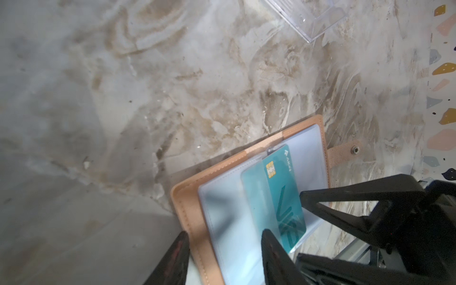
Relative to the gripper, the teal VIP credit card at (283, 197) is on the right.
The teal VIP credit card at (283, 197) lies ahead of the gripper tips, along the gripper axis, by 4.3 centimetres.
